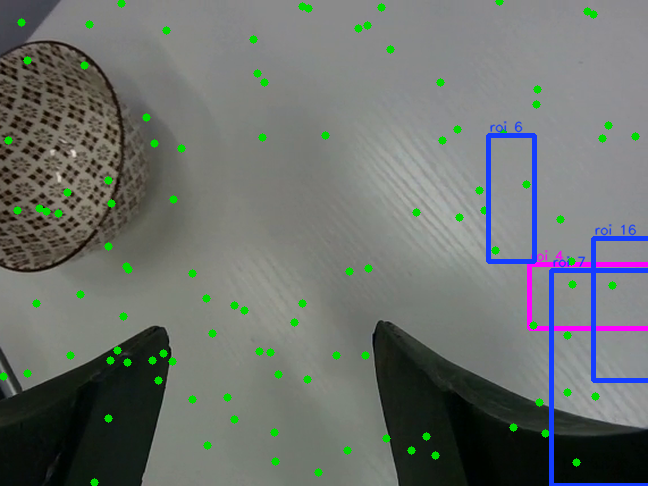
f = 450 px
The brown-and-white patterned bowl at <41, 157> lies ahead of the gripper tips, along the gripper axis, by 15.0 cm.
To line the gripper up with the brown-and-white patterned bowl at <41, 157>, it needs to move 14.5 cm left.
